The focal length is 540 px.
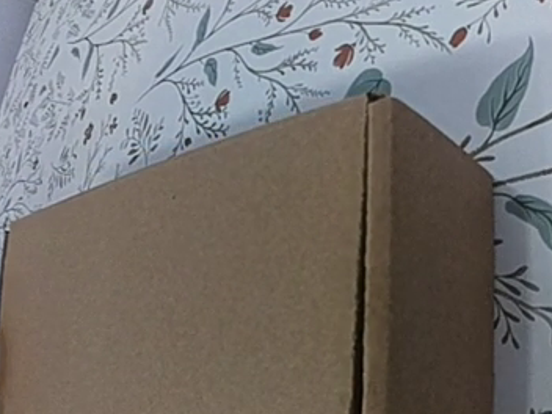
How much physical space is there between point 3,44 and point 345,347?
837mm

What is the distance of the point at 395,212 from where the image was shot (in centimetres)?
10.4

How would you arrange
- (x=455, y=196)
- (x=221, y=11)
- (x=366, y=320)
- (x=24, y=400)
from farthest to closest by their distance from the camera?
(x=221, y=11) → (x=24, y=400) → (x=455, y=196) → (x=366, y=320)

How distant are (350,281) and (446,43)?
0.368 ft

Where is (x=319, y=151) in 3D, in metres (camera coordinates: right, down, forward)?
(0.010, -0.013, 0.120)

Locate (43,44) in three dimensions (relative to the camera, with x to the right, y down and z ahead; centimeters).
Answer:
(-29.3, -20.1, 60.7)

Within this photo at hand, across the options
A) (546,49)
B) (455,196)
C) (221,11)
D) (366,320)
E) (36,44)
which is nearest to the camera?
(366,320)

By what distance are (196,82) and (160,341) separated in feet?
0.592

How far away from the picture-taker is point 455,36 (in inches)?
6.86

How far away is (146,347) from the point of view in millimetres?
151

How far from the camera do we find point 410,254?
106 millimetres

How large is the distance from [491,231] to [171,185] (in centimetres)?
9.6

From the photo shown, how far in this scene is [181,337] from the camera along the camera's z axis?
0.140 metres

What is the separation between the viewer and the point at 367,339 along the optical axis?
98 millimetres

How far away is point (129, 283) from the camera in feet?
0.546

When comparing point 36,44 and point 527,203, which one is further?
point 36,44

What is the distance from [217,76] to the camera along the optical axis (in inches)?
10.93

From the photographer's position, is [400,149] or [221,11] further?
[221,11]

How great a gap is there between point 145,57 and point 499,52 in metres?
0.258

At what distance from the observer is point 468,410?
0.116 m

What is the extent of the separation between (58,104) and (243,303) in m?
0.423

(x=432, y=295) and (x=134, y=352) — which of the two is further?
(x=134, y=352)

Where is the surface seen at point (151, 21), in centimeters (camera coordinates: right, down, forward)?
(-9.2, -13.3, 36.5)
